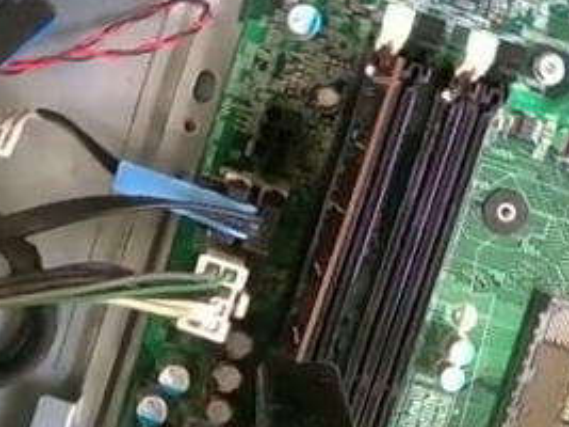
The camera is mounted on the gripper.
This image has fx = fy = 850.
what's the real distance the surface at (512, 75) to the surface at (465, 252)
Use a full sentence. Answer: Between the surface at (512, 75) and the surface at (465, 252), the distance is 0.050 m.
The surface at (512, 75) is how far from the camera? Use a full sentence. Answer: The range from the camera to the surface at (512, 75) is 0.199 m.
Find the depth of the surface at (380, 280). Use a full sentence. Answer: The z-distance from the camera to the surface at (380, 280) is 0.218 m.
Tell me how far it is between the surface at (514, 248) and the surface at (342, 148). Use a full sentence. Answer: Measured point to point, the surface at (514, 248) and the surface at (342, 148) are 0.054 m apart.
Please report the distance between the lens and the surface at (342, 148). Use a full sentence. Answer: The surface at (342, 148) appears at a camera distance of 0.213 m.
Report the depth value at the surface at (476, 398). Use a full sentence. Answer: In this image, the depth of the surface at (476, 398) is roughly 0.231 m.
